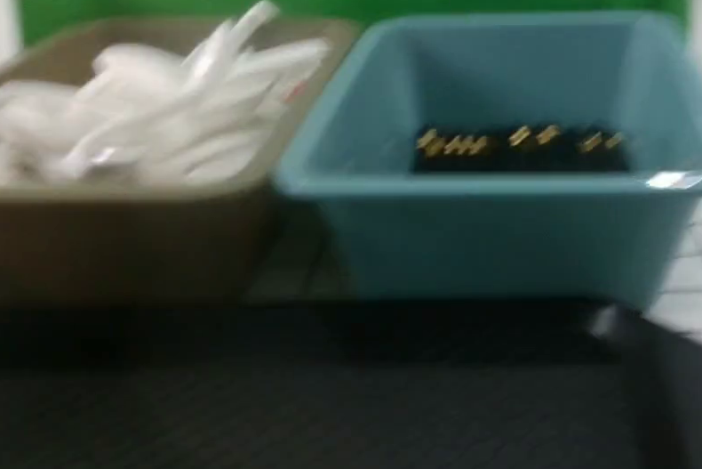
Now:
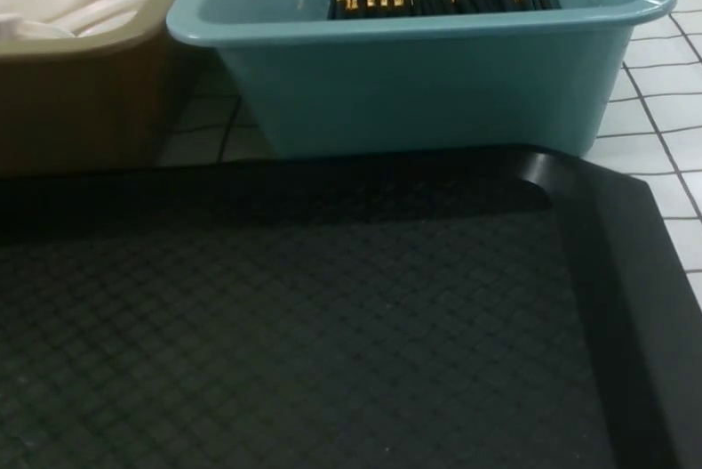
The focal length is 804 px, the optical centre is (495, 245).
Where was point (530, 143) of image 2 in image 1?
[597, 295]
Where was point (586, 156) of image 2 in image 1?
[650, 311]
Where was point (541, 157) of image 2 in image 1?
[607, 313]
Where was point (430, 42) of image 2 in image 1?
[509, 205]
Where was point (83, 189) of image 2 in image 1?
[182, 317]
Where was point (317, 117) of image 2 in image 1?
[399, 263]
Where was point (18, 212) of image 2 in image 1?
[120, 335]
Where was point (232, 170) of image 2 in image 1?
[317, 307]
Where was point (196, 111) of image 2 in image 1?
[287, 244]
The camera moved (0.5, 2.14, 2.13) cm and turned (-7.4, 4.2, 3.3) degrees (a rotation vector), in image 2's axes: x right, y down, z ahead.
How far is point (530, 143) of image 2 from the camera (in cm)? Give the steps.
In image 1: (597, 295)
Lens distortion: small
Corrected for the turn = (597, 295) rotated by (7.4, -4.2, -3.3) degrees = (537, 187)
Disparity in y = 187 − 143 = 44 px
Pixels from centre = 187 − 245 = -58 px
Depth = (focal length × move down − pixels from centre × move ahead) / disparity = (804 × 2.14 − (-58) × 2.13) / 44 = (1720.56 − (-123.54)) / 44 = 1844.1 / 44 = 41.9 cm
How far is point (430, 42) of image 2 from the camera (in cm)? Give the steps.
In image 1: (509, 205)
Lens distortion: small
Corrected for the turn = (509, 205) rotated by (7.4, -4.2, -3.3) degrees = (444, 100)
Disparity in y = 100 − 42 = 58 px
Pixels from centre = 100 − 245 = -145 px
Depth = (focal length × move down − pixels from centre × move ahead) / disparity = (804 × 2.14 − (-145) × 2.13) / 58 = (1720.56 − (-308.85)) / 58 = 2029.41 / 58 = 35.0 cm
